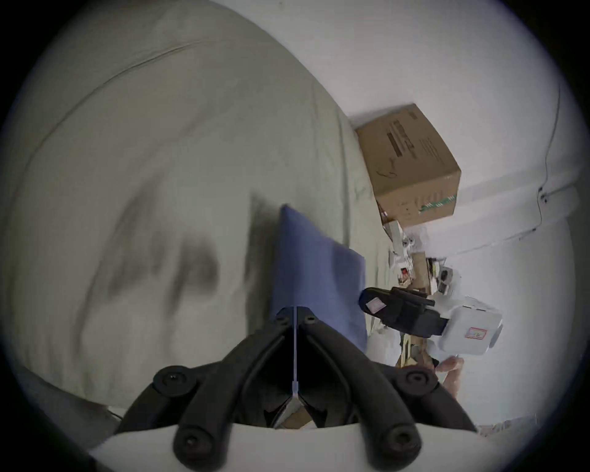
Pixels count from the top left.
Query: What distance is point (147, 236) from the camera at? (in inches)
Result: 3.9 inches
Query: point (290, 100) vs point (381, 197), which is further away
Result: point (381, 197)
Query: Point (378, 119) is how far from the camera? (in inches)
Result: 36.7 inches
Query: What's the depth of point (265, 166) in this frame? (in inches)
Result: 8.6 inches
